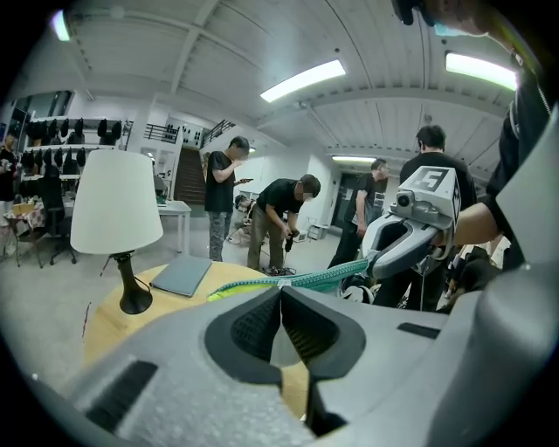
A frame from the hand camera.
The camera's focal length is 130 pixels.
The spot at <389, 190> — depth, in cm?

379.2

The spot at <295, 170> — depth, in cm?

355.5

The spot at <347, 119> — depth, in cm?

208.7

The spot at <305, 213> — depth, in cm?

376.6

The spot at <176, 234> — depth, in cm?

224.4

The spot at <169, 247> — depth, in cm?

173.3

